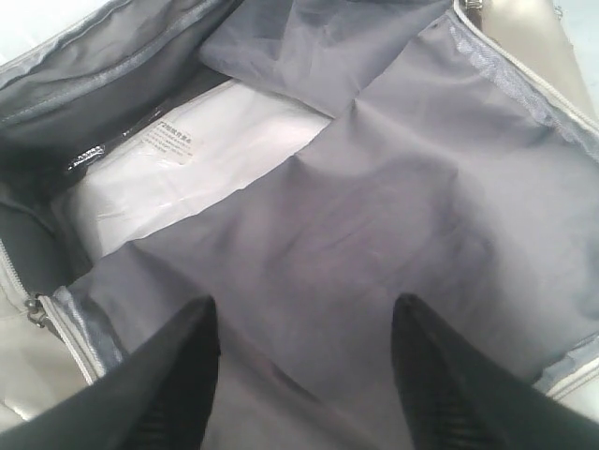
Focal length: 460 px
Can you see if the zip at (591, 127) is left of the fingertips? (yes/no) No
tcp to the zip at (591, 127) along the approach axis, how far 128 millimeters
